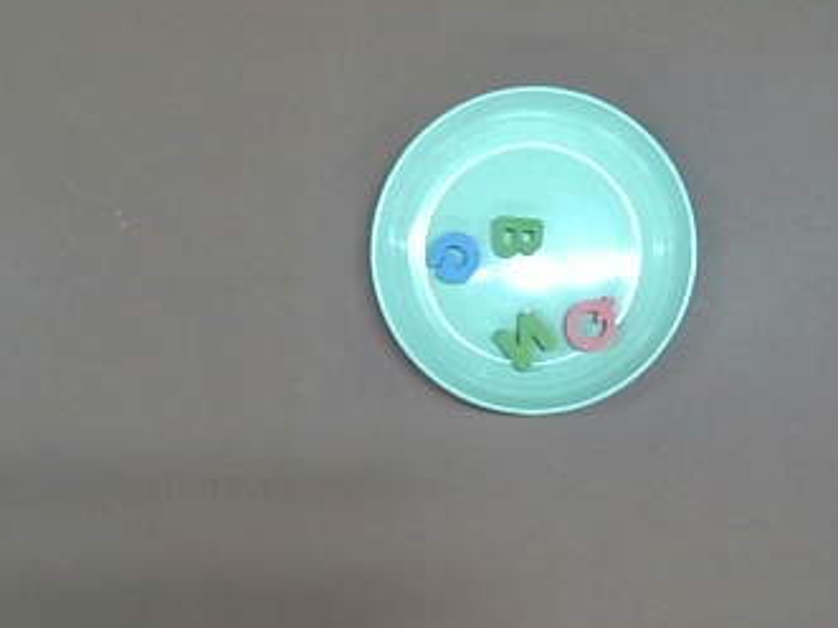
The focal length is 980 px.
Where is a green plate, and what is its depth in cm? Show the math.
Location: (532, 229)
Endpoints: (534, 87), (534, 414)
Apparent size = 414 − 87 = 327 px
Real size ≈ 19.9 cm
Distance from the camera = focal length × real size ÷ apparent size = 980 × 19.9 ÷ 327 = 59.6 cm
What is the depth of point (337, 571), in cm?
63.8
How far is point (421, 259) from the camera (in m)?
0.614
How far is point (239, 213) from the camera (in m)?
0.622
